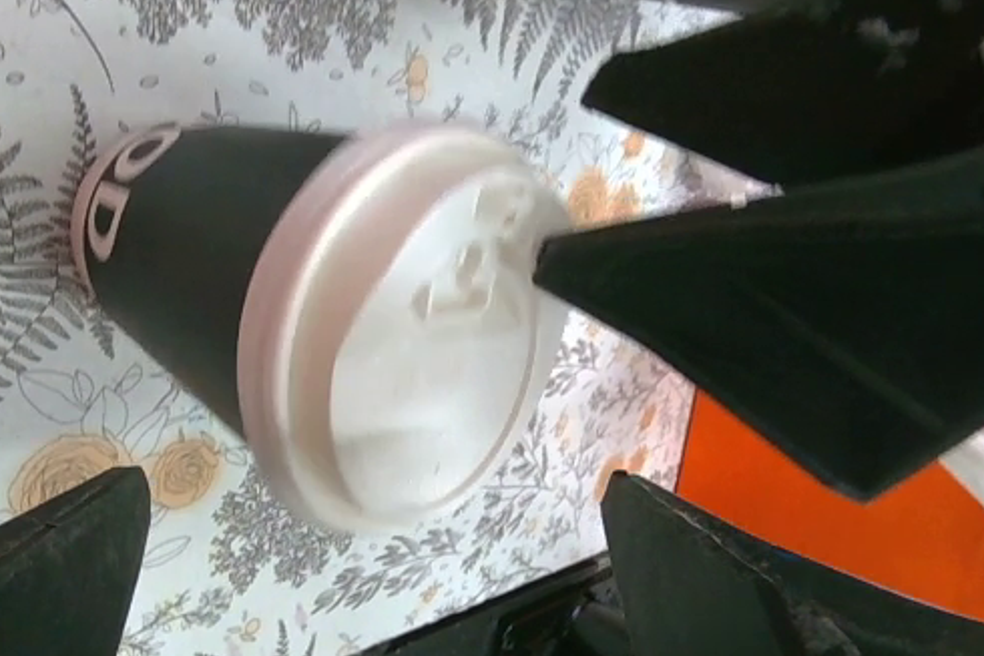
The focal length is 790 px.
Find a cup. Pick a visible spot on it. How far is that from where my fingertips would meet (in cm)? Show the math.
Where the fingertips would meet: pixel (376, 491), depth ≈ 14.9 cm
Cup: pixel (330, 287), depth ≈ 13.8 cm
Ahead = object depth - fingertip depth = 13.8 - 14.9 = -1.1 cm
Right of the fingertips ≈ -0.8 cm
Down from the fingertips ≈ -3.7 cm
Total distance = sqrt(ahead^2 + right^2 + down^2) = sqrt((-1.1)^2 + (-0.8)^2 + (-3.7)^2) = 3.9 cm
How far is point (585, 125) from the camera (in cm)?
38.4
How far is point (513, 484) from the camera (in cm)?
45.8
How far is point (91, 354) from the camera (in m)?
0.236
